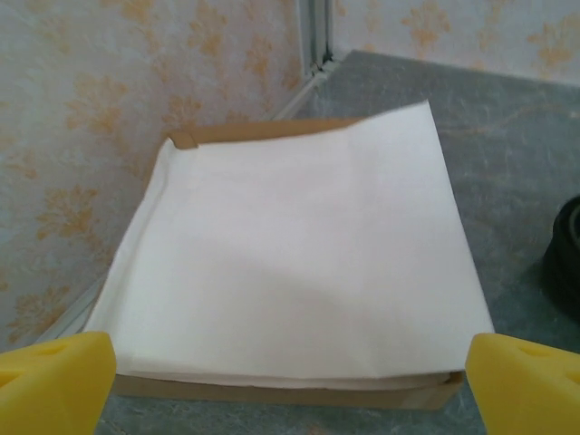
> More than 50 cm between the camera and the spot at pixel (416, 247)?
No.
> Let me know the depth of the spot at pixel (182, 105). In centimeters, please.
36.7 cm or so.
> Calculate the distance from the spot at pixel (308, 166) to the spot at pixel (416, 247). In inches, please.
Just about 4.3 in.
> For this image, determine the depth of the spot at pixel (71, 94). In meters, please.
Close to 0.269 m.
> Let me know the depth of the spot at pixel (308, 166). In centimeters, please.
Around 28.6 cm.
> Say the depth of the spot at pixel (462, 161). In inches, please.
Maybe 13.1 in.
